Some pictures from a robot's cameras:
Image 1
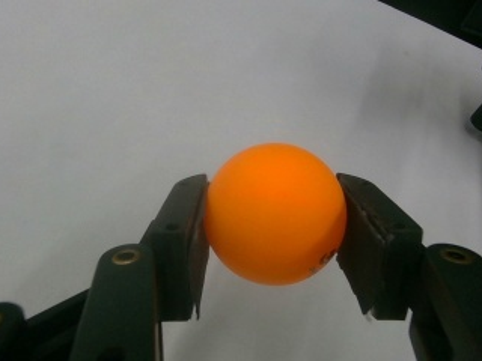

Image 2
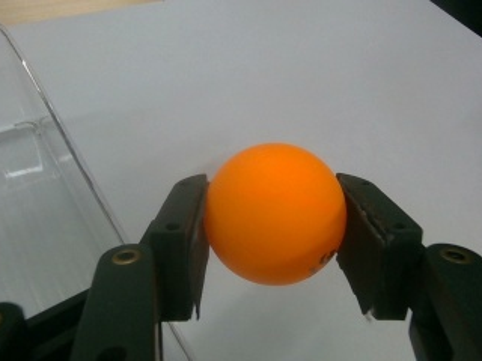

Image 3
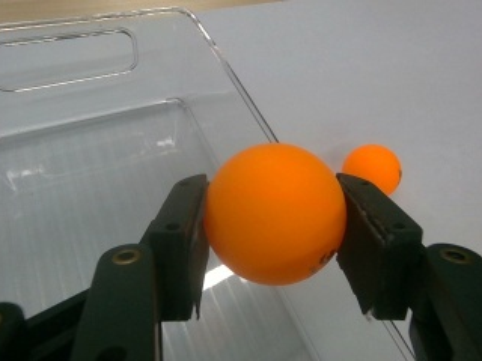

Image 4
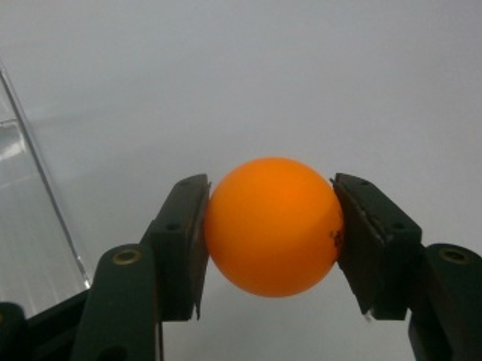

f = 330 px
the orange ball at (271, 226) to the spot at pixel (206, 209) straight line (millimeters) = 21
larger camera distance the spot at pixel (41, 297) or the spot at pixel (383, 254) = spot at pixel (41, 297)
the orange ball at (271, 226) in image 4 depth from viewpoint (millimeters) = 79
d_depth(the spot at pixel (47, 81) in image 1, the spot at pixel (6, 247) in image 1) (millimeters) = 57
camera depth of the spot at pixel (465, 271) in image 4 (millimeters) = 62
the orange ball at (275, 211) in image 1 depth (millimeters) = 70
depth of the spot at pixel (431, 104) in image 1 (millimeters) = 282
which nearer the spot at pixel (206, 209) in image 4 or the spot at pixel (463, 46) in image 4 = spot at pixel (206, 209) in image 4
